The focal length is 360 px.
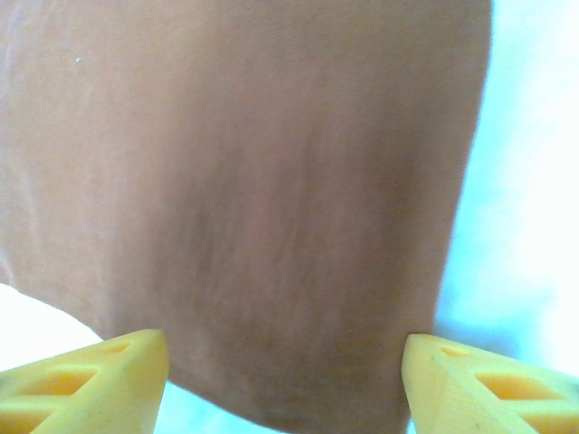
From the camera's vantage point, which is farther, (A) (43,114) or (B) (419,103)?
(A) (43,114)

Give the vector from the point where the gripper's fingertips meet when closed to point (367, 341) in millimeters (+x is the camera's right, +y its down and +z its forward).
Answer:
(23, 0, 6)

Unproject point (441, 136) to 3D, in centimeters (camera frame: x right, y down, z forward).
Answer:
(3.9, -2.1, 8.9)

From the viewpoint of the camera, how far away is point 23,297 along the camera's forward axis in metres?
0.168

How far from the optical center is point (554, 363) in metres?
0.088

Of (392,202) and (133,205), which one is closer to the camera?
(392,202)

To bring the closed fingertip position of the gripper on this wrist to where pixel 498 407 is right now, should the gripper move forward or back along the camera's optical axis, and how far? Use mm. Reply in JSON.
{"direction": "back", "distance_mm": 36}

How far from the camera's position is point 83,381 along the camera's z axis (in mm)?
72

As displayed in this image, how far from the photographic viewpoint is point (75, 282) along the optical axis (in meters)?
0.149

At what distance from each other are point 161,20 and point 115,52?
0.023 metres

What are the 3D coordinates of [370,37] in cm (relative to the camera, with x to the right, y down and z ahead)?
(2.2, -4.6, 9.0)

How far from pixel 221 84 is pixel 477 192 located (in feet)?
0.253

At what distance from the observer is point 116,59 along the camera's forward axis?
122mm

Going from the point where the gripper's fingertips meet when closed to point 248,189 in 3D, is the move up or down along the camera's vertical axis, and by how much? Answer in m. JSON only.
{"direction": "up", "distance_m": 0.043}

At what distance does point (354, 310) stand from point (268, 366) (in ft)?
0.120

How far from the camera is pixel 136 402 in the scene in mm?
76

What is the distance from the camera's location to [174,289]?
0.415 feet

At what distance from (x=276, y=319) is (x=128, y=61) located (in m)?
0.099

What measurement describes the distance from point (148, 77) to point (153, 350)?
8.6 centimetres

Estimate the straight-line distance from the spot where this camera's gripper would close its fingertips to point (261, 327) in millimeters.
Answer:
20

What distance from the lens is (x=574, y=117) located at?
0.079m

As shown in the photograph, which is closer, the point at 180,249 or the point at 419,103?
the point at 419,103

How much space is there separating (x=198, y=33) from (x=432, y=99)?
0.230ft

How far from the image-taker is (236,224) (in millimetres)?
110

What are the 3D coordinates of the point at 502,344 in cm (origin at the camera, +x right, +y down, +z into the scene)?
(5.7, 3.2, 9.2)
